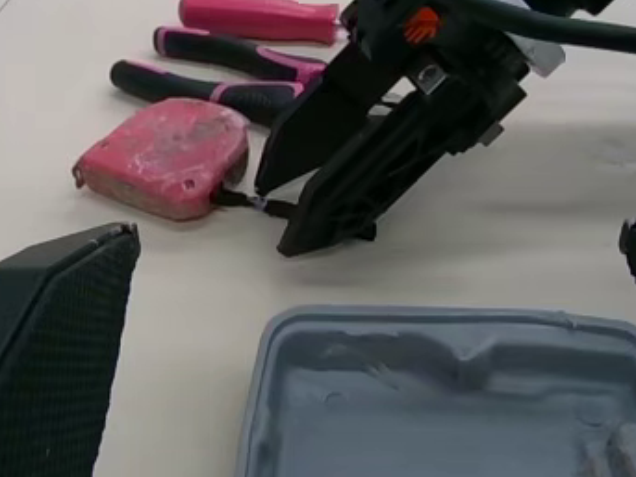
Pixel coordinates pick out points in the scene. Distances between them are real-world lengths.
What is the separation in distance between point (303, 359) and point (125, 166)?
0.117 metres

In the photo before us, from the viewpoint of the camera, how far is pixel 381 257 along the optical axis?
10.40 inches

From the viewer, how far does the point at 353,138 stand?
252mm

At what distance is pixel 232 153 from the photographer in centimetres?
29.3

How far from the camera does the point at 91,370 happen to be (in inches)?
3.38

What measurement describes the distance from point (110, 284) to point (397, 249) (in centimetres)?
18.2

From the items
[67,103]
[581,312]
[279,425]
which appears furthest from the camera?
[67,103]

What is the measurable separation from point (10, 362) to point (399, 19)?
7.28 inches

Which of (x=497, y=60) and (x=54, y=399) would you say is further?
(x=497, y=60)

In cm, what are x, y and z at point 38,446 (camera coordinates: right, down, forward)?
(-2.7, 2.0, 7.1)

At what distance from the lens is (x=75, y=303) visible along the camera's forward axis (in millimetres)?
80

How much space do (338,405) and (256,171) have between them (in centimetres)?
11.3

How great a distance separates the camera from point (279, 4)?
37.5 centimetres

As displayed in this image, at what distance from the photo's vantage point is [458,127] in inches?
9.48

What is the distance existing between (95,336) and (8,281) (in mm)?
15

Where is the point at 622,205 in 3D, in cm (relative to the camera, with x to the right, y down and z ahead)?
(11.7, -1.3, 28.0)

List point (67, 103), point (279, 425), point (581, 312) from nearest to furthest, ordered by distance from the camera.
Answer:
point (279, 425)
point (581, 312)
point (67, 103)

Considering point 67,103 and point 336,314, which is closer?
point 336,314

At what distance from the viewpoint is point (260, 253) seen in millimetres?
270

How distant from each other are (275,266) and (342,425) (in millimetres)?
73

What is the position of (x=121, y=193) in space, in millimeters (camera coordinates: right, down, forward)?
(-79, -18, 291)

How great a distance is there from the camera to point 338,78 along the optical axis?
0.260 metres

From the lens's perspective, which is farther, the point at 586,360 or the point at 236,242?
the point at 236,242
